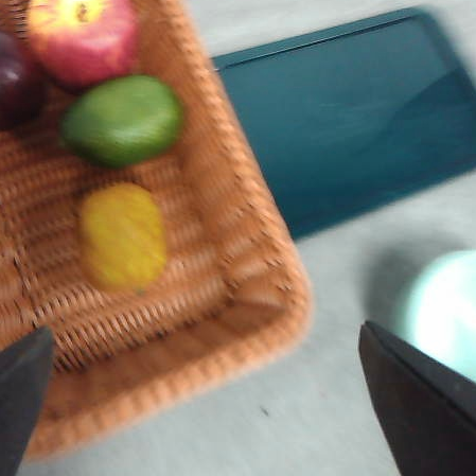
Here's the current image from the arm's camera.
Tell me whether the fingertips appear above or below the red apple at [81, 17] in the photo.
below
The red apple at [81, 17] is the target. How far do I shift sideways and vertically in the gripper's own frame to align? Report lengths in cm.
7.9 left and 8.5 up
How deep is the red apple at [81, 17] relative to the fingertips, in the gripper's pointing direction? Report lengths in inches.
8.5
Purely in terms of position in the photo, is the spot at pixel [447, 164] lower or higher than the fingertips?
higher
